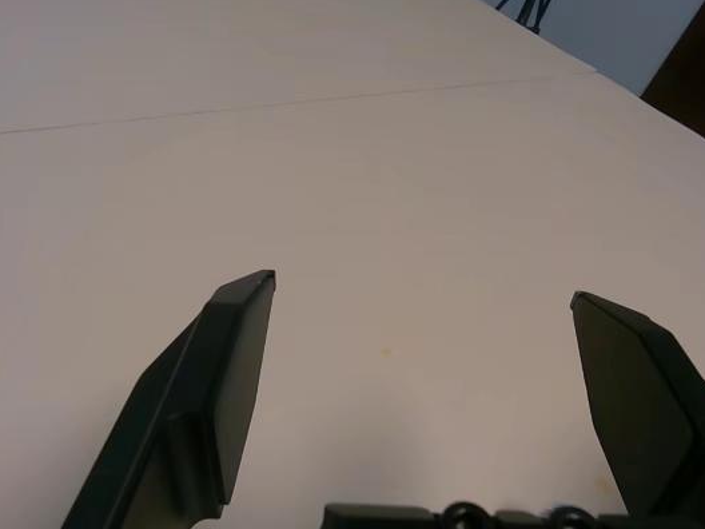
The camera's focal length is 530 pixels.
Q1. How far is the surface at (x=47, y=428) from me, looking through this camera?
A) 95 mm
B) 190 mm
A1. B

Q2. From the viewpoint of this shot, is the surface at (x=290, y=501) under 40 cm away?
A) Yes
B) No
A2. A

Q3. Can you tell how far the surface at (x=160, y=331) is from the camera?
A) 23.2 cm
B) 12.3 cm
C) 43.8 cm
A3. A

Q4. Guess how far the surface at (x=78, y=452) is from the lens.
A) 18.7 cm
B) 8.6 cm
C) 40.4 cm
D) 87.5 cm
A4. A

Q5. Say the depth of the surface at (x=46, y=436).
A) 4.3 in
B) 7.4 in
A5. B

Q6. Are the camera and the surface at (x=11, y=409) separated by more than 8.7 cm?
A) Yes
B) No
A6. A

